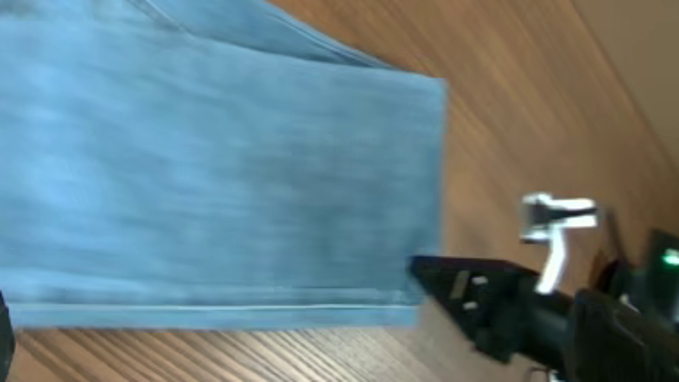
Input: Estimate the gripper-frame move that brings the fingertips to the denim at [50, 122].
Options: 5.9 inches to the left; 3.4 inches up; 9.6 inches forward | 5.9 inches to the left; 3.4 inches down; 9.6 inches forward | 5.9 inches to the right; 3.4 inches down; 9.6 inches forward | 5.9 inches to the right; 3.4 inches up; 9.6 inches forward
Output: 5.9 inches to the left; 3.4 inches down; 9.6 inches forward
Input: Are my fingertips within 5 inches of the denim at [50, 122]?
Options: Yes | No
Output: No
